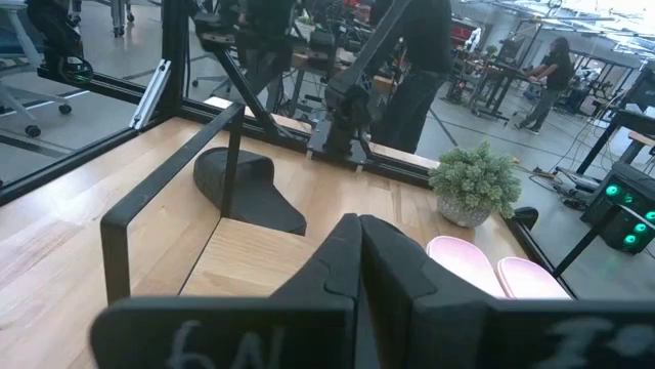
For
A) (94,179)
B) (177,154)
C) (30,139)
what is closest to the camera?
(177,154)

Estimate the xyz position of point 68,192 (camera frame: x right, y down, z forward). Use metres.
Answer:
(-0.331, 0.013, 0.413)

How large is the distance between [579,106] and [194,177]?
4.82m

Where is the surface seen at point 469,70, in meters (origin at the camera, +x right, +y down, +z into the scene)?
(1.862, -1.472, 4.275)

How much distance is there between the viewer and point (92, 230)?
36.8 cm

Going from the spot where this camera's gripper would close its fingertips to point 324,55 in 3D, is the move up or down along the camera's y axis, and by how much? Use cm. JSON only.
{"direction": "up", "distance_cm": 19.7}

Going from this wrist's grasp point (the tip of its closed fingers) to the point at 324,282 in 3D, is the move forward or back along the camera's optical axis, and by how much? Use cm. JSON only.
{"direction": "back", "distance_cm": 4.7}

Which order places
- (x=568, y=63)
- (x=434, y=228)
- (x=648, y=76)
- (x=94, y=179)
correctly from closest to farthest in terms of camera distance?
1. (x=94, y=179)
2. (x=434, y=228)
3. (x=648, y=76)
4. (x=568, y=63)

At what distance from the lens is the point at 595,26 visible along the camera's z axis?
3698 millimetres

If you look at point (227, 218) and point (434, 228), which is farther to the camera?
point (434, 228)

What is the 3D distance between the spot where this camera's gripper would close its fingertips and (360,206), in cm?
46.3

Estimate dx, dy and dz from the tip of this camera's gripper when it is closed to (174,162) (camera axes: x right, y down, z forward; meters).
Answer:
(-0.099, -0.030, 0.078)

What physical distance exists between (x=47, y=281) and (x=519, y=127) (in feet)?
16.03

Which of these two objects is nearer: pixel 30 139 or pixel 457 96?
pixel 30 139

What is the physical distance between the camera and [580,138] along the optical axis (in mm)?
3745

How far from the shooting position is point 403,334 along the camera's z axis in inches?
2.48

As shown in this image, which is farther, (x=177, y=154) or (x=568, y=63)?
(x=568, y=63)

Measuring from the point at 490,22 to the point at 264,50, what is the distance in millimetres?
4579

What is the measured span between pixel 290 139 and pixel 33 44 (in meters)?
0.56

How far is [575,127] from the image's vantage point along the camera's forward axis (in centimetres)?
387.9

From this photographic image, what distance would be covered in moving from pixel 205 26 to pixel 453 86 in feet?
14.84

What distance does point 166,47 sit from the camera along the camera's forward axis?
642 mm

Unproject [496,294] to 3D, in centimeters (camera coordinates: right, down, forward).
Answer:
(17.3, 11.4, 33.1)

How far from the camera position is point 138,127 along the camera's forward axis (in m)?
0.61

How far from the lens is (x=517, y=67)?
4.08 m

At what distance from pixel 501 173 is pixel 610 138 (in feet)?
13.08

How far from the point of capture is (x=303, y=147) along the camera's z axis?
695 mm
